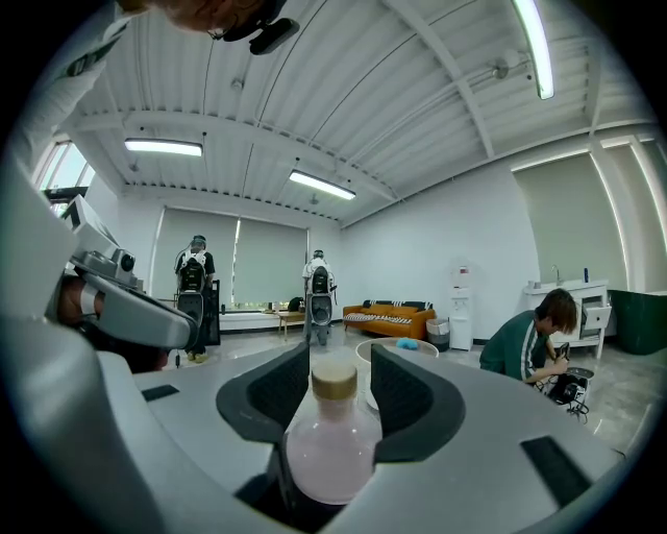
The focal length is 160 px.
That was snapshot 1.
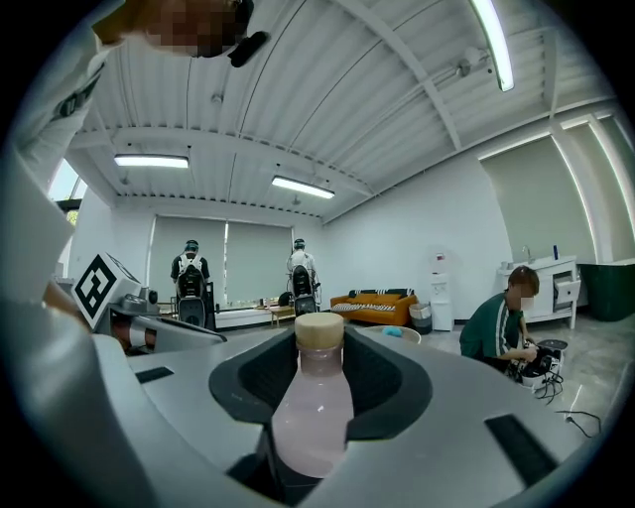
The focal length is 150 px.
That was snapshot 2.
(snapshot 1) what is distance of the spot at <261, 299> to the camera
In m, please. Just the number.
3.52

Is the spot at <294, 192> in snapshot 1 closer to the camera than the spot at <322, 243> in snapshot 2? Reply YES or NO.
YES

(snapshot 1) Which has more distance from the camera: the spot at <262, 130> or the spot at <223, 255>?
spot at <223, 255>

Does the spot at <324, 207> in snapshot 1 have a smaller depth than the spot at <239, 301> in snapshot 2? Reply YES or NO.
NO

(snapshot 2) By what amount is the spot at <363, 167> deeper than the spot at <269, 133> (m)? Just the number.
0.86

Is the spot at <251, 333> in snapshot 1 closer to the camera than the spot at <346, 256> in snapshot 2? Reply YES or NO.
YES

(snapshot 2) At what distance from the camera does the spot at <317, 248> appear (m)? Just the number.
4.64

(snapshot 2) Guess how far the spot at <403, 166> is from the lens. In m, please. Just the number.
2.44

